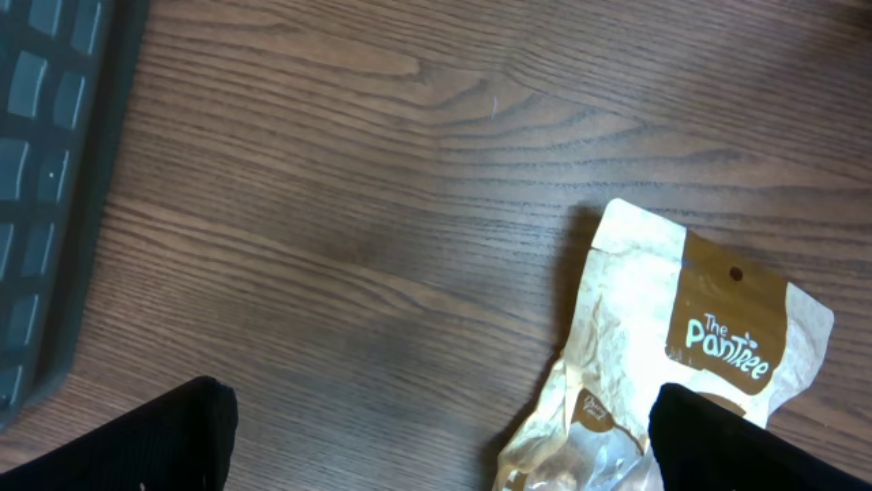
gripper advance to level with the dark grid seen at [34, 213]: 11.7 centimetres
lateral correction for the dark grid seen at [34, 213]: left
remaining stroke from fingertips to the packet seen at [691, 319]: 9.8 centimetres
